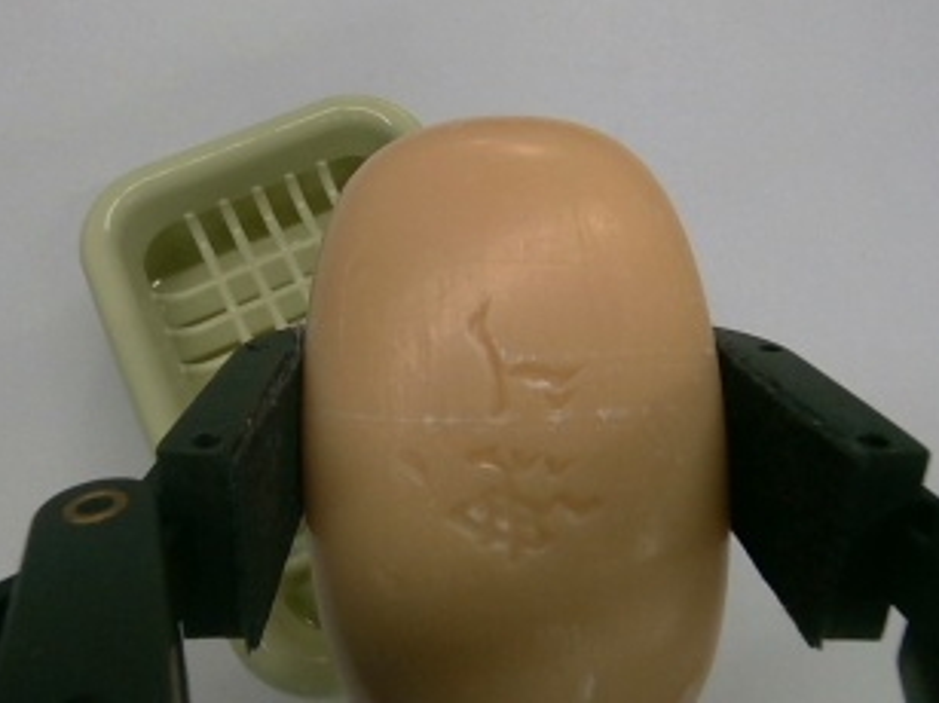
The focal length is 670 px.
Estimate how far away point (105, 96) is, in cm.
19.5
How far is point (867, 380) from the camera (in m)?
0.18
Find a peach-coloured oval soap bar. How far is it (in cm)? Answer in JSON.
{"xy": [518, 481], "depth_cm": 7.4}
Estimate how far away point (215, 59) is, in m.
0.20
